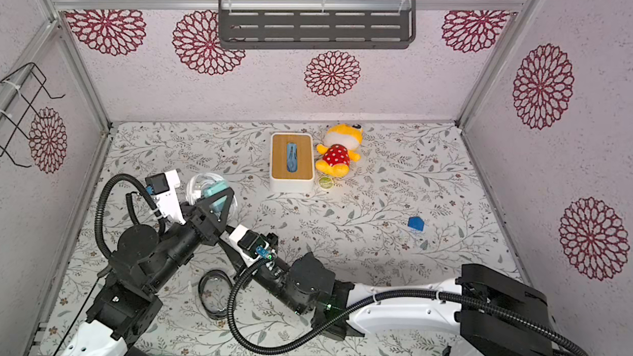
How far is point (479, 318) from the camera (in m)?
0.44
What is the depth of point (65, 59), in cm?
104.7
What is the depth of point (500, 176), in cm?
110.1
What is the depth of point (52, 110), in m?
0.99
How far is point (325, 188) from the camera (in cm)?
107.0
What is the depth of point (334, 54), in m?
1.09
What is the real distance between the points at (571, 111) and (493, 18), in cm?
32.2
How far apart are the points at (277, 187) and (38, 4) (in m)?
0.76
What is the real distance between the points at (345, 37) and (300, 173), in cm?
37.0
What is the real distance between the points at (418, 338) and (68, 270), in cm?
83.4
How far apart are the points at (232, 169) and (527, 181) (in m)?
0.80
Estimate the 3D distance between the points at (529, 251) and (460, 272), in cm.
22.5
